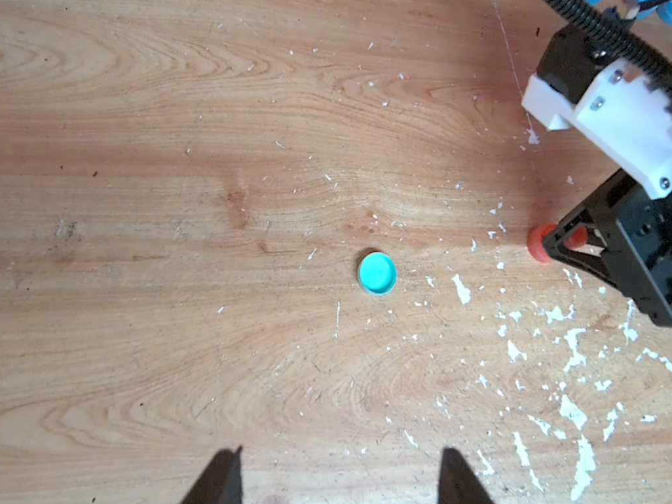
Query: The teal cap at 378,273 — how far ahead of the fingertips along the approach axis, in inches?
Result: Approximately 7.4 inches.
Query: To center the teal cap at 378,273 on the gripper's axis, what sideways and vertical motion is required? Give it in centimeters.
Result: Go 3.0 centimeters right and 7.5 centimeters down.
